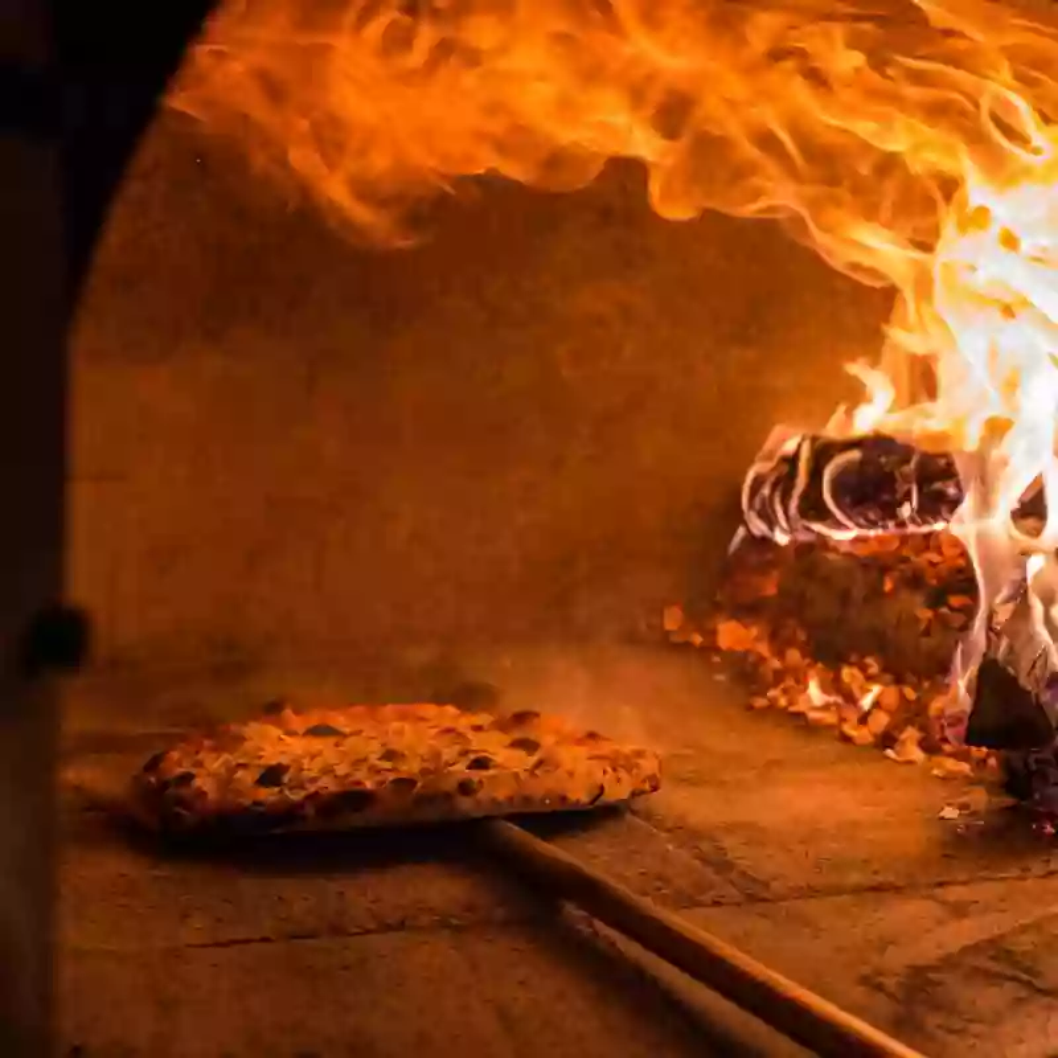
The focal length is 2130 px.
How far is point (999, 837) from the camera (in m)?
1.320
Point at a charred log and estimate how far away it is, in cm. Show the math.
Position in the image: (853, 489)
Opposite edges: (742, 492), (1041, 495)
Size in pixels = sqrt((1041 - 742)^2 + (495 - 492)^2) = 299 px
Physical size: about 21.8 cm
Distance from the camera = focal length * physical size / size in pixels = 2130 * 21.8 / 299 = 155.3 cm
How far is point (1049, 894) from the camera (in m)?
1.241
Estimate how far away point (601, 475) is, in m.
1.676
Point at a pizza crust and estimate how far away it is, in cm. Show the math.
Position in the image: (382, 771)
Opposite edges: (136, 779), (656, 759)
Size in pixels = sqrt((656 - 136)^2 + (779 - 759)^2) = 520 px
Physical size: about 31.5 cm
Distance from the camera = focal length * physical size / size in pixels = 2130 * 31.5 / 520 = 129.0 cm
